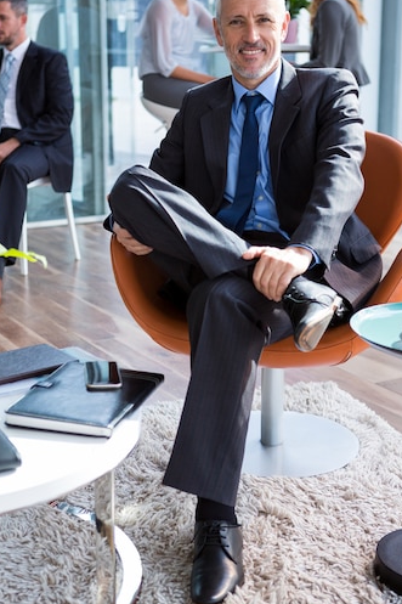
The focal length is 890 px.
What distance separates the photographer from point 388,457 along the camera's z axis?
7.58 ft

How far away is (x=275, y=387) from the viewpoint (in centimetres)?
233

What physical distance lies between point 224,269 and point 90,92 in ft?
13.5

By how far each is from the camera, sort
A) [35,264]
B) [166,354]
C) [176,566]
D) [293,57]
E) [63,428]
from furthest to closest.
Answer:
[293,57]
[35,264]
[166,354]
[176,566]
[63,428]

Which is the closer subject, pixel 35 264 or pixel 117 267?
pixel 117 267

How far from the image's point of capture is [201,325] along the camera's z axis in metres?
1.92

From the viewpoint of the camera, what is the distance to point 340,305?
2072 mm

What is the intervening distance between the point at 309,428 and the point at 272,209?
2.11 feet

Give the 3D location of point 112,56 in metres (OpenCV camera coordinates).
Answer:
(-0.58, -1.61, 5.77)

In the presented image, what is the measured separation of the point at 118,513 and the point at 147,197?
0.72 meters

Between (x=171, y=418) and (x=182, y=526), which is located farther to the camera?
(x=171, y=418)

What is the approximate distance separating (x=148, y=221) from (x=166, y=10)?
3352 millimetres

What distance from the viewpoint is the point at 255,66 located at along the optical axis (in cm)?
223

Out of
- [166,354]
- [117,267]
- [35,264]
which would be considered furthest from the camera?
[35,264]

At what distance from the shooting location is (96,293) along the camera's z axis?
413cm

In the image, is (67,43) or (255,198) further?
(67,43)

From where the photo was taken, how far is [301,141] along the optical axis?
2.23 metres

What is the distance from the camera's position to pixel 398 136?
6596 millimetres

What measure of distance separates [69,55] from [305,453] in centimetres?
399

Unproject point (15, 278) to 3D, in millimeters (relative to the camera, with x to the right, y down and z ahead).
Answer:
(-932, -116, 4427)

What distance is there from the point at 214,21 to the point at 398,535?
1.38 metres

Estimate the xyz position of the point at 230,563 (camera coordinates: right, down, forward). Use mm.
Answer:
(57, 512, 1758)

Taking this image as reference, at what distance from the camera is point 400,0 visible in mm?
6355
